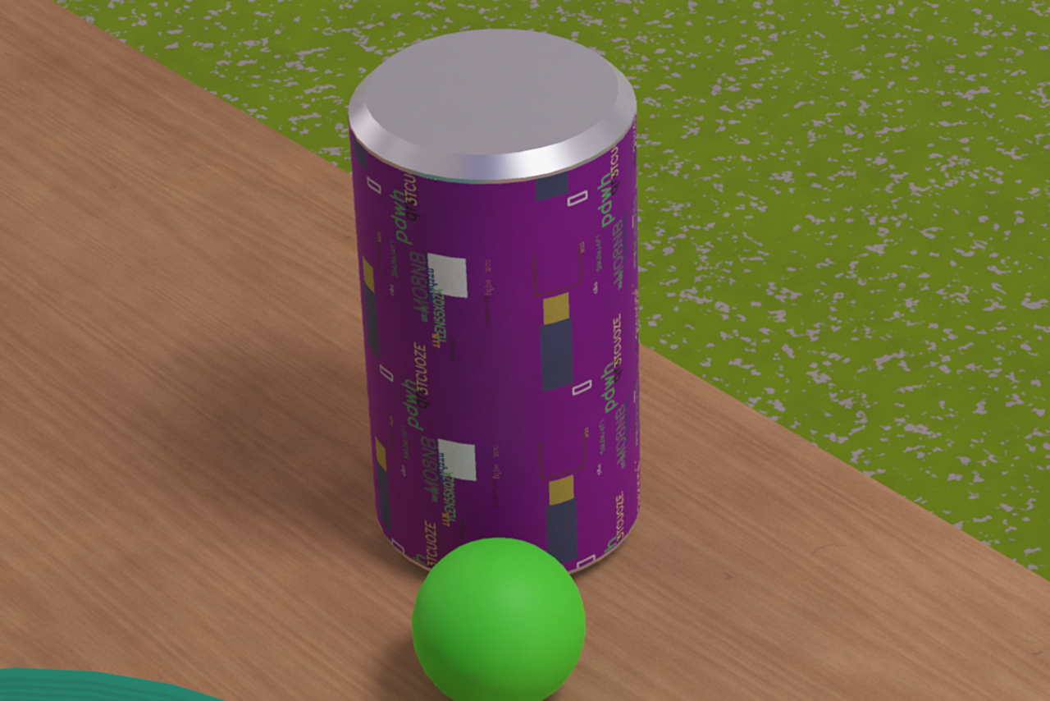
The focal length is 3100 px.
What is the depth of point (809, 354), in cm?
228.9
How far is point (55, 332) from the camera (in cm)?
85.0
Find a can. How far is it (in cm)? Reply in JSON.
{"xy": [499, 294], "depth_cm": 69.9}
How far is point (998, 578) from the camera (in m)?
0.75
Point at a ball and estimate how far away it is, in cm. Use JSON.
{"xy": [498, 622], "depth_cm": 69.0}
